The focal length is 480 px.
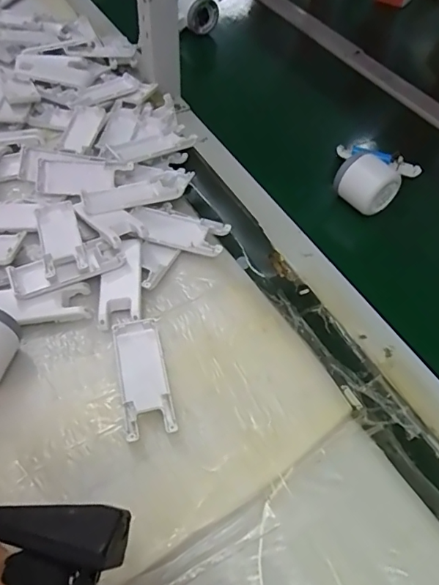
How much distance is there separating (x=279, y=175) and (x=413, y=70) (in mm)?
384

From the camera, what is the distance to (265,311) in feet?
1.437

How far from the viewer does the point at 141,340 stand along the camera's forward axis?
1.359ft

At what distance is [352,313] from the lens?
0.458m

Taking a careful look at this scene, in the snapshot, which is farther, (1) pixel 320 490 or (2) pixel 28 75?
(2) pixel 28 75

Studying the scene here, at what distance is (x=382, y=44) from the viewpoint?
106.1cm

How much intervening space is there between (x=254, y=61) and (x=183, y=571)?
96.5cm

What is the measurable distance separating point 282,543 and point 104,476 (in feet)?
0.442

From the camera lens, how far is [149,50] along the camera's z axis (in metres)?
0.628

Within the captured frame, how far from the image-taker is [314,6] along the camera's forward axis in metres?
1.127

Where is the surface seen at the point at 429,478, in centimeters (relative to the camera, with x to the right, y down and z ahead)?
(16.3, 14.4, 37.3)

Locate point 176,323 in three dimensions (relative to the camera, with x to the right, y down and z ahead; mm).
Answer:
(-39, 28, 430)

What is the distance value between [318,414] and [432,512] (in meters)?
0.104

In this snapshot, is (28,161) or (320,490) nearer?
(320,490)

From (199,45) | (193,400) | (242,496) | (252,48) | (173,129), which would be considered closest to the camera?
(242,496)

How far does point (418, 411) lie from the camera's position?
401mm

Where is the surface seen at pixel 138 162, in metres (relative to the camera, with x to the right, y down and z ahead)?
(-0.093, -0.149, 0.543)

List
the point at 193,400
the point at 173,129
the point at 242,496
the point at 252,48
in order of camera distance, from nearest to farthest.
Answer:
the point at 242,496 < the point at 193,400 < the point at 173,129 < the point at 252,48

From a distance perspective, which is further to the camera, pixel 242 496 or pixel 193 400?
pixel 193 400

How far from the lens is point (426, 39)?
3.436ft

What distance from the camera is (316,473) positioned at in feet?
1.192

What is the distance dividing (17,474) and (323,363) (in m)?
0.259

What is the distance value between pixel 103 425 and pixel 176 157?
0.331m
